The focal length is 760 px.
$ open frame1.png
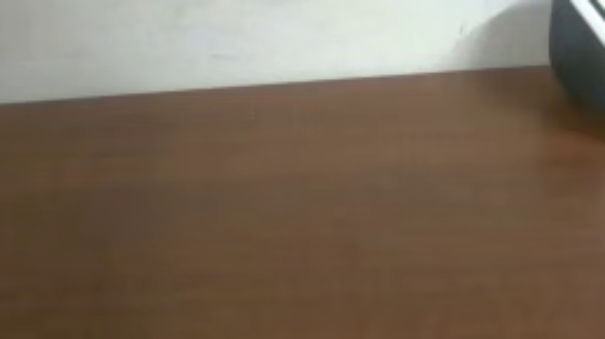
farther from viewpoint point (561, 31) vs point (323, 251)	point (561, 31)
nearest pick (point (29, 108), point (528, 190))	point (528, 190)
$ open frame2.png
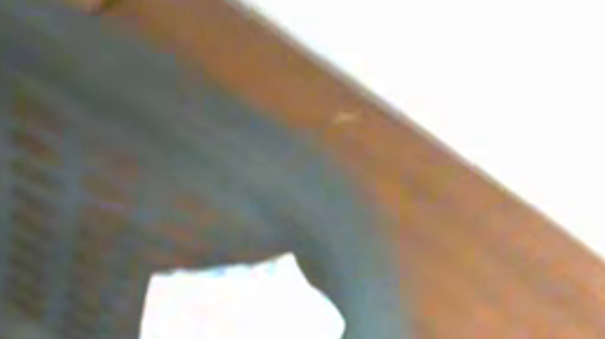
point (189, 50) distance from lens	626 mm
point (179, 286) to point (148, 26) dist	553 mm
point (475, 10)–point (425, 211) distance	158 mm
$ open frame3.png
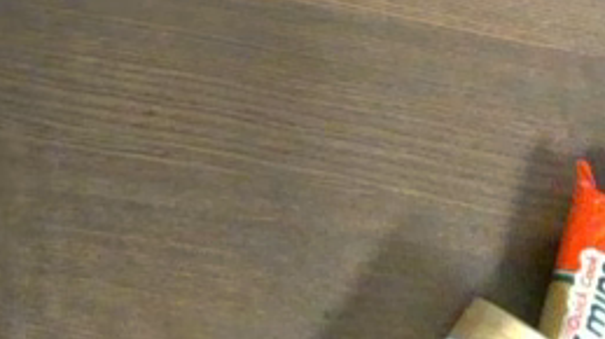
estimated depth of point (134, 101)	425 mm
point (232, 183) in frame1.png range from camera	498 mm
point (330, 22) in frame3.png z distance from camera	448 mm
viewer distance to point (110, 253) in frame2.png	339 mm
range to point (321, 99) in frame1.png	603 mm
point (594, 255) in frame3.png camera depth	415 mm
